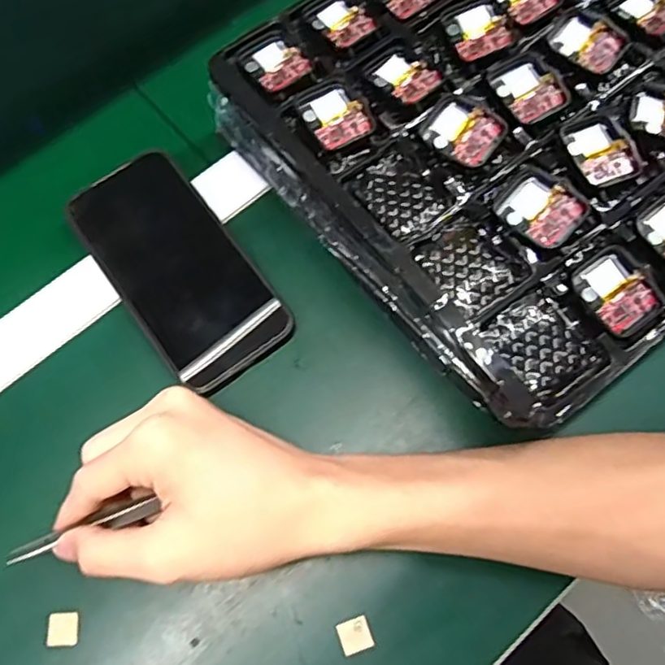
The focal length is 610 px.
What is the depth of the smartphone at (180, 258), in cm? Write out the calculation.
Edge pixels: (105, 177), (250, 366)
Physical size across the line of sight ≈ 15.0 cm
Apparent size = sqrt((250 - 105)^2 + (366 - 177)^2) = 238 px
Depth = focal length * physical size / apparent size = 610 * 15.0 / 238 = 38.4 cm
